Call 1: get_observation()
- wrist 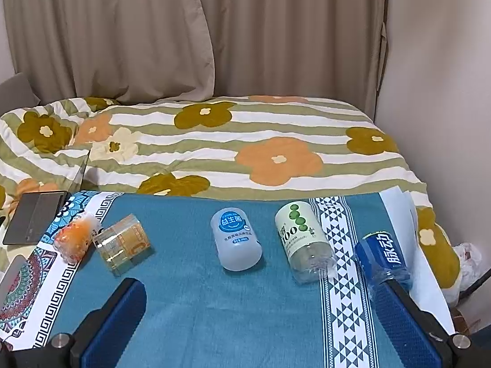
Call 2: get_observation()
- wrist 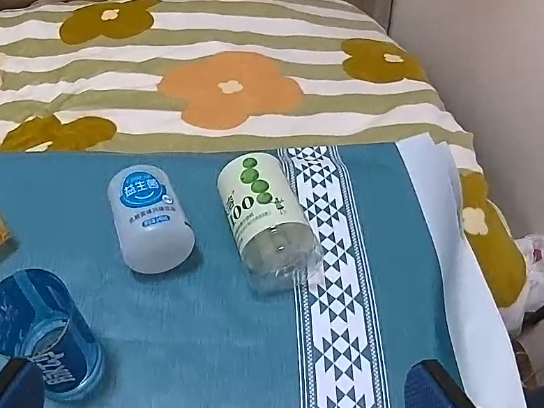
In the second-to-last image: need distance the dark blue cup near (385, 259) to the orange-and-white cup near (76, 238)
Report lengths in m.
Roughly 0.456 meters.
